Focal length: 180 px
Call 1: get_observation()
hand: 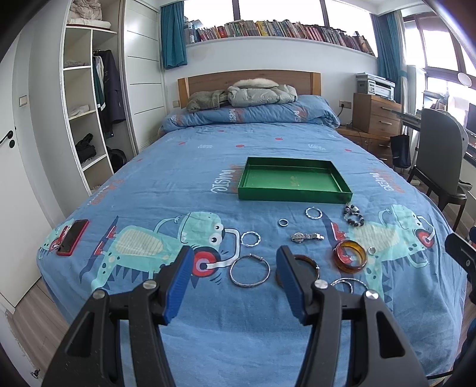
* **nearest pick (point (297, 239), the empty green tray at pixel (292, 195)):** Point (297, 239).
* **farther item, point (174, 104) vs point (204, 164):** Point (174, 104).
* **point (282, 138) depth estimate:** 38.7 inches.
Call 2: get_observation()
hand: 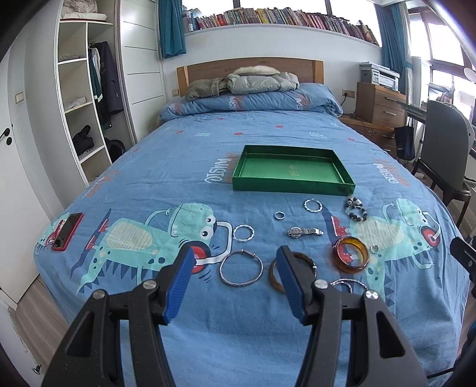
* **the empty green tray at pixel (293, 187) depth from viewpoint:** 16.0 inches.
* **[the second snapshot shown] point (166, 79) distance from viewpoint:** 66.5 inches.
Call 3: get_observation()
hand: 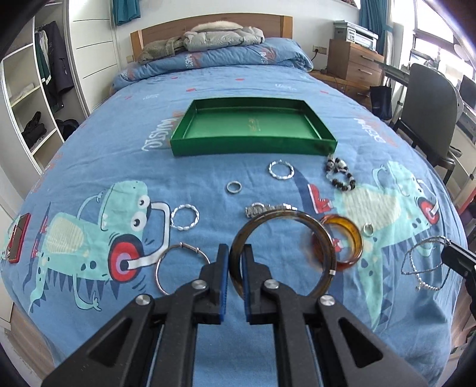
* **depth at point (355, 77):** 46.9 inches.
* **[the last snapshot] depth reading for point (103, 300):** 6.5 inches.
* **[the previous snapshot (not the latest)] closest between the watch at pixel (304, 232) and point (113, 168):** The watch at pixel (304, 232).
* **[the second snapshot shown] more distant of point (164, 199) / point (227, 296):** Point (164, 199).
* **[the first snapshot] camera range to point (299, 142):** 35.3 inches.
